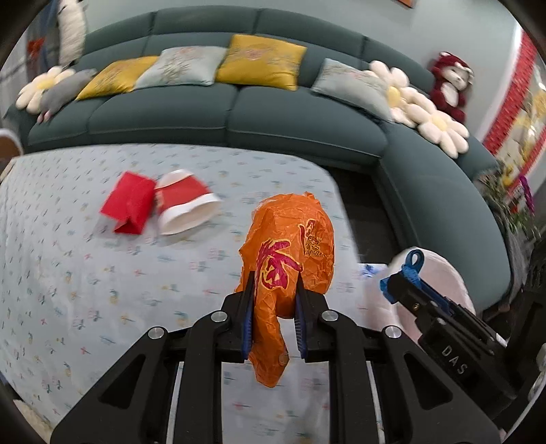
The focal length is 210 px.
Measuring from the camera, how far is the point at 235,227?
0.296 metres

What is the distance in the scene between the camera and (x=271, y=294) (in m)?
0.089

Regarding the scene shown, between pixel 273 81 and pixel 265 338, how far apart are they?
3.397ft

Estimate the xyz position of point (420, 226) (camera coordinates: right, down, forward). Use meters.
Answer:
(0.481, 0.015, 0.571)

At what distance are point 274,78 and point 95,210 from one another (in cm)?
91.8

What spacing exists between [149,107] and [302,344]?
3.081 ft

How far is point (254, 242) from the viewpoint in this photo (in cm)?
12.4

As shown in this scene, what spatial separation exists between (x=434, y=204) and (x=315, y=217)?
0.670m

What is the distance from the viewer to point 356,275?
0.277 meters

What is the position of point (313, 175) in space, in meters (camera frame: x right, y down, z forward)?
(0.080, -0.093, 0.410)

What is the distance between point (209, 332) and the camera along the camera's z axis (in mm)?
66

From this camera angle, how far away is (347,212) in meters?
1.029

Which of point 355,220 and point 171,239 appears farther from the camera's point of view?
point 355,220

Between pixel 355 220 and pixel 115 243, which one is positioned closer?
pixel 115 243

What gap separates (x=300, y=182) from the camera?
0.386 meters

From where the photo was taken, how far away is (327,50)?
0.971 metres

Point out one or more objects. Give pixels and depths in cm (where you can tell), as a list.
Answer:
- dark green corner sofa [290,116]: 74.9 cm
- pale blue patterned cloth [68,290]
- flattened red paper packet [130,207]: 24.0 cm

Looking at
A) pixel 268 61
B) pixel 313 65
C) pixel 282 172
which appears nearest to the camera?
pixel 282 172
